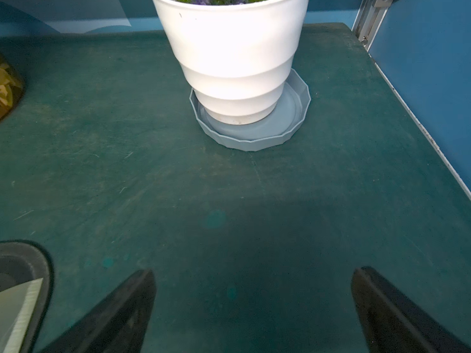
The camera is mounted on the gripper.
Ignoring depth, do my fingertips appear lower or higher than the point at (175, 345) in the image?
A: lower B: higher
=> B
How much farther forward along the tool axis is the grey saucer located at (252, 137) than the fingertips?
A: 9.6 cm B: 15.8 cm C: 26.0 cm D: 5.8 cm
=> B
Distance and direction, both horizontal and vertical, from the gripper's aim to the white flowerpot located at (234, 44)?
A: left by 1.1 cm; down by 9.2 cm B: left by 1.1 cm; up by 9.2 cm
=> B
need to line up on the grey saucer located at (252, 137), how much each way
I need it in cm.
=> right by 0.3 cm; up by 1.1 cm
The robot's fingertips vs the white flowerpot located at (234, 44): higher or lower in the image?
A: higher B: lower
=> B
